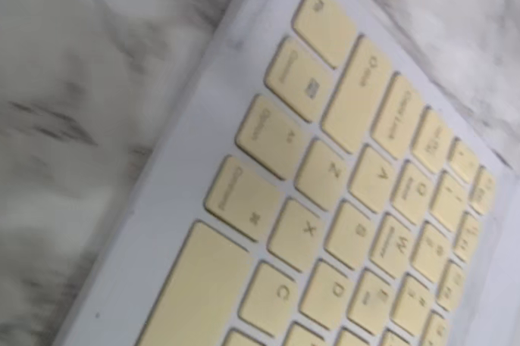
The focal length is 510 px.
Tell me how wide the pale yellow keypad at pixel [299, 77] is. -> About 1.7 centimetres.
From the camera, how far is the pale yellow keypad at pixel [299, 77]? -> About 11.9 centimetres from the camera.
